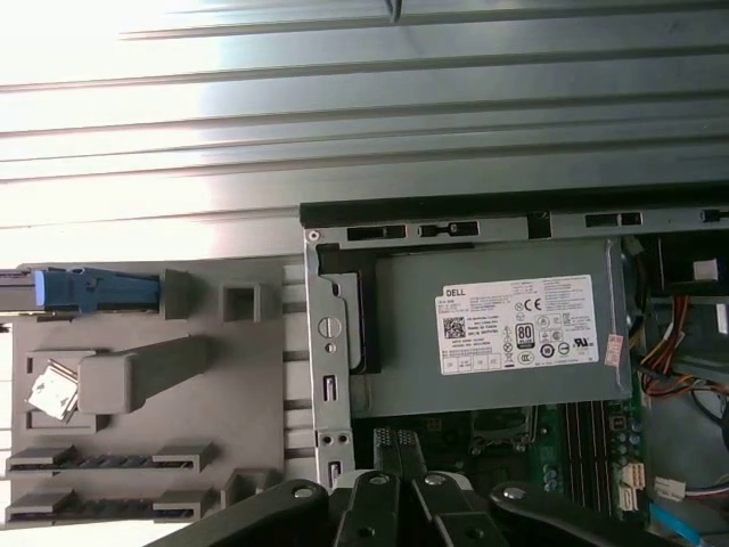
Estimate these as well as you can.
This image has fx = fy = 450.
larger camera distance the spot at pixel 48,433 or the disk near 90,291 = The spot at pixel 48,433
depth offset the spot at pixel 256,458 relative to the spot at pixel 390,467 = 23.6 cm
the spot at pixel 150,228 distance from viewpoint = 37.4 cm
the spot at pixel 3,392 distance from viewpoint = 36.6 cm
